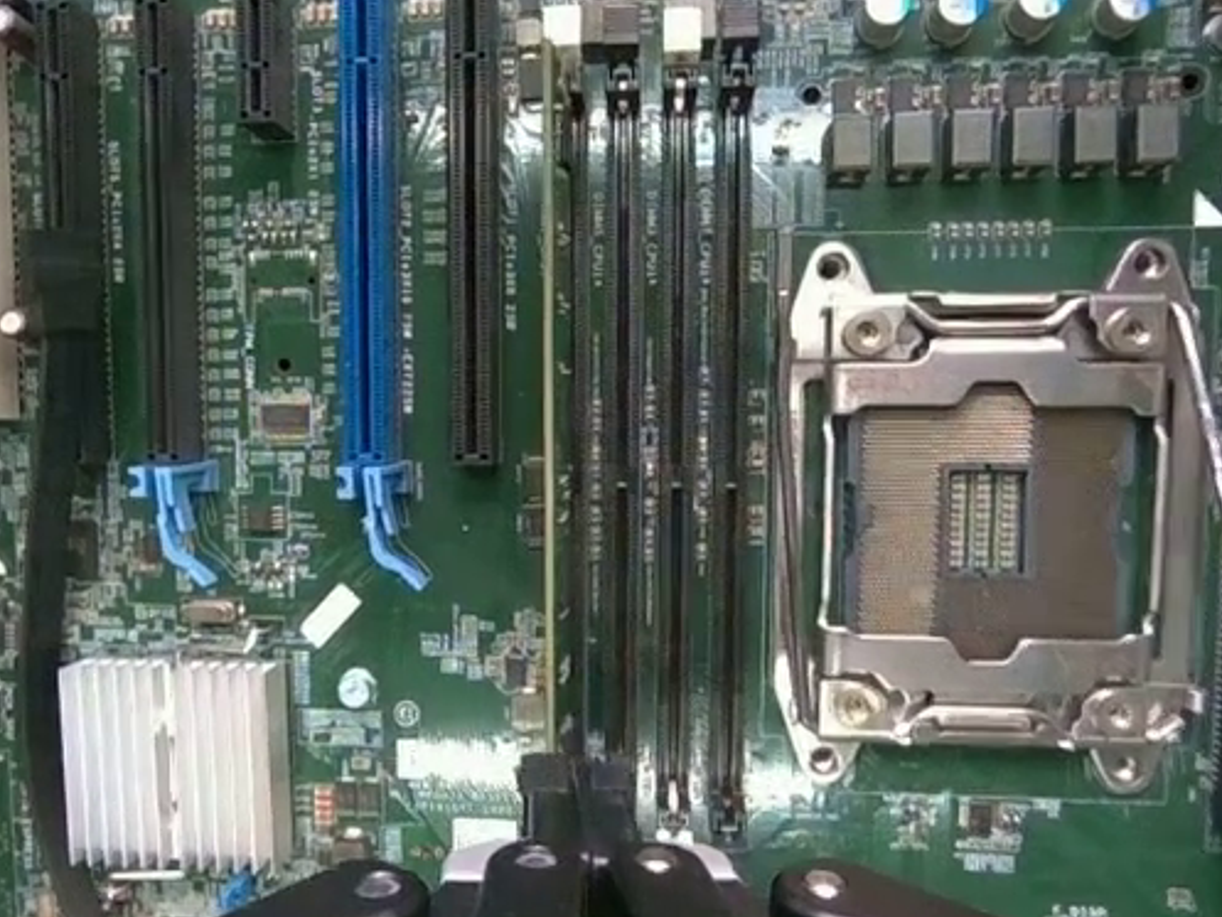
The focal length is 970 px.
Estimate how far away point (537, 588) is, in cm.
19.1
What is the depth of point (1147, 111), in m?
0.167
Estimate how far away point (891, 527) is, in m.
0.180
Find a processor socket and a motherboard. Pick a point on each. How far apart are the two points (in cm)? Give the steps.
Processor socket: at (992, 490), depth: about 17.8 cm
Motherboard: at (692, 330), depth: about 18.2 cm
Difference in the image plane: about 6.3 cm
Depth difference = 18.2 - 17.8 = 0.4 cm
Total distance = sqrt(difference in the image plane^2 + depth difference^2) = sqrt(6.3^2 + 0.4^2) = 6.3 cm
